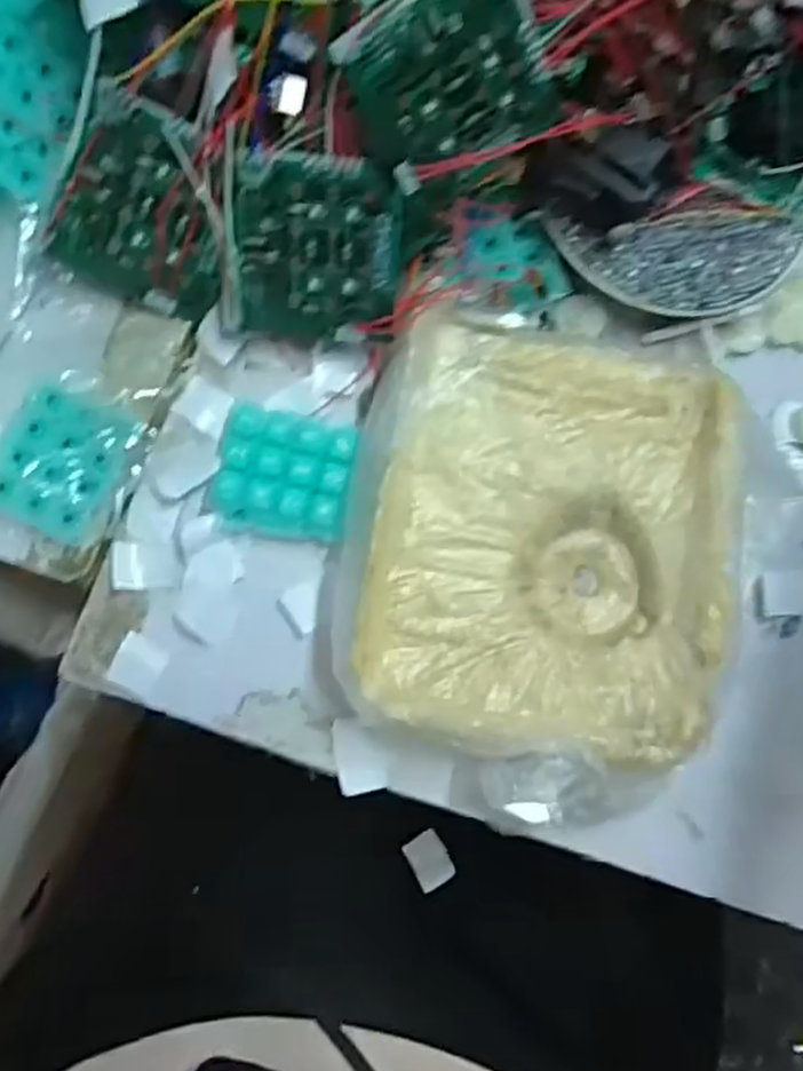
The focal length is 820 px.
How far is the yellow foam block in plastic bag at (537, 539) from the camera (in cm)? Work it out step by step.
Edge pixels: (537, 329), (537, 826)
Actual span ≈ 21.4 cm
Span in pixels = 826 - 329 = 497 px
Distance from the camera = focal length × actual span / span in pixels = 820 × 21.4 / 497 = 35.3 cm
